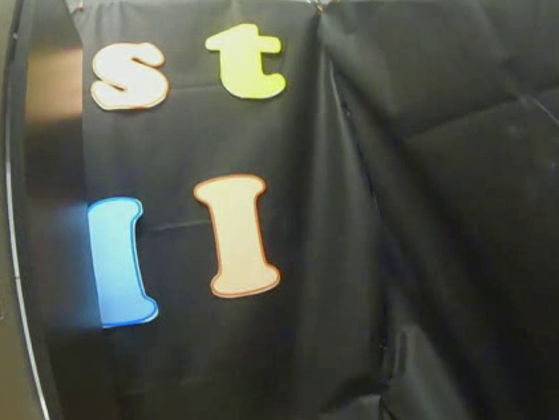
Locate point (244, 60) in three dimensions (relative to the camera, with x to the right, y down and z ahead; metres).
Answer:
(-0.084, -0.487, 1.130)

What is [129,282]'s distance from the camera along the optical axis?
0.793 m

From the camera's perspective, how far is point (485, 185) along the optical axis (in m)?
0.627

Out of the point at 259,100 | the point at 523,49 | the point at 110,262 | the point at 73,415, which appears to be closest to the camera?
the point at 73,415

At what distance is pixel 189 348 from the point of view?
0.863m

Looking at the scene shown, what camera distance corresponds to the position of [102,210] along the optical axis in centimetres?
81.1

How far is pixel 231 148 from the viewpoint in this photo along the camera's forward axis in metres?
1.030

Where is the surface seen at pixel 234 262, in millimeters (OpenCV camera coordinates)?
(-103, 135, 950)

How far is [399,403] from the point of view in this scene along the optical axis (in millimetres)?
829

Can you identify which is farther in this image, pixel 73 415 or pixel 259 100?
pixel 259 100

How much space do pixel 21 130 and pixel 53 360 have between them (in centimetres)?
26.3

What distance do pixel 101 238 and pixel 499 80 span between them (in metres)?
0.792

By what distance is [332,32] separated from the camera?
114.2 cm

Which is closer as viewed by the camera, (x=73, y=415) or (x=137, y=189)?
(x=73, y=415)

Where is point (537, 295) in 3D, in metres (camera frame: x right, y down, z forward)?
(0.383, 0.117, 0.528)

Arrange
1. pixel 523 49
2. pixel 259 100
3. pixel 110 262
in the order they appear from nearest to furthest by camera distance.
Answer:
pixel 523 49 < pixel 110 262 < pixel 259 100

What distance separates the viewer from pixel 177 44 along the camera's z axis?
3.603 ft

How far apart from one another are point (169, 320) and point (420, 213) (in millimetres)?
594

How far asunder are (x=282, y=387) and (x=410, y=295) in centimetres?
39.1

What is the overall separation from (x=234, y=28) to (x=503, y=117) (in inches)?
34.33

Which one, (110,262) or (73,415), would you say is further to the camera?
(110,262)

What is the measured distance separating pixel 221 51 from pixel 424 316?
3.081 ft

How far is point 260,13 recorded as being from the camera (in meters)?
1.217
